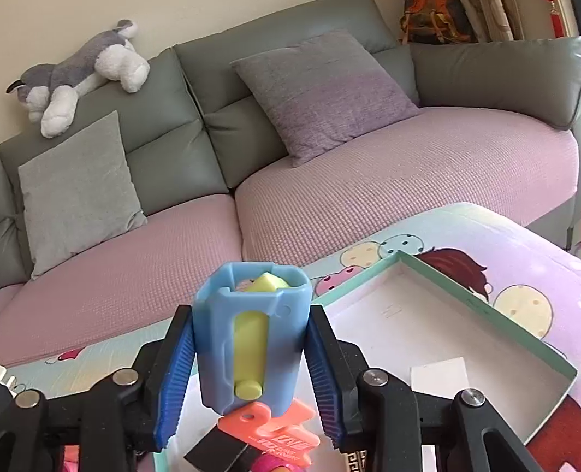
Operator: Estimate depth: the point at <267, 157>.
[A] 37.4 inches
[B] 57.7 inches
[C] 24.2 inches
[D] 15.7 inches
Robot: [A]
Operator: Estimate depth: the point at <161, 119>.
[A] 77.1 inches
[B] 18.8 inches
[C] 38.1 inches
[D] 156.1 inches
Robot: [C]
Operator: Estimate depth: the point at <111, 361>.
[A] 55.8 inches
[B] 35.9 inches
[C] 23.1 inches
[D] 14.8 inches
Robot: [D]
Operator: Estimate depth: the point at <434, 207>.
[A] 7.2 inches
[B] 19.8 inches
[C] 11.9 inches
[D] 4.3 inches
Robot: [B]
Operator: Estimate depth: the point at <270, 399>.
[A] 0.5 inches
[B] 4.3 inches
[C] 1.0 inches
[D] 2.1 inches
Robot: [B]
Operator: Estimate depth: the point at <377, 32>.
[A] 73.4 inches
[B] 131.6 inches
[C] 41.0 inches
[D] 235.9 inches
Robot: [C]
